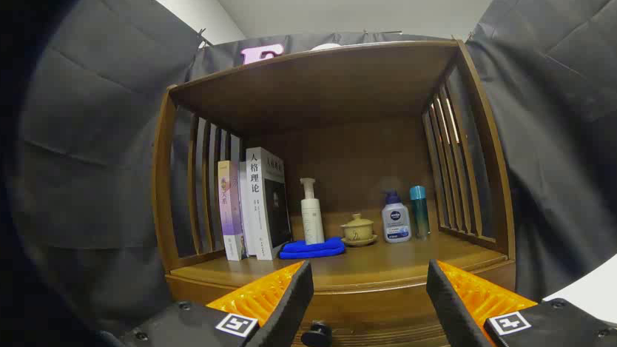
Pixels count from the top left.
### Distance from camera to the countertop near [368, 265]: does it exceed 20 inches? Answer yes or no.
no

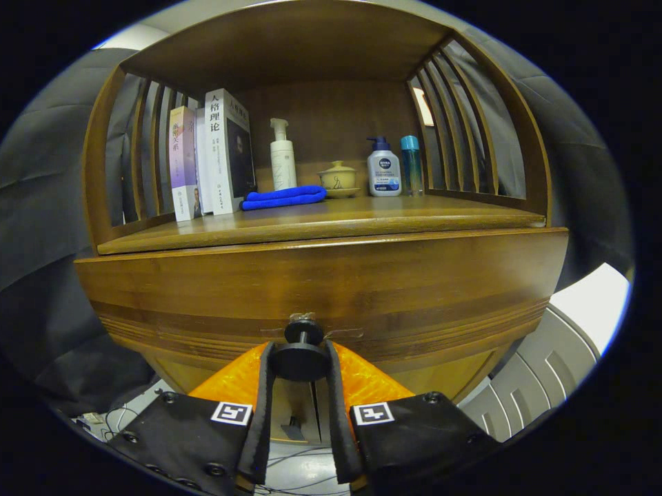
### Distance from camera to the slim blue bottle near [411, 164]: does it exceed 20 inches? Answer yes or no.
no

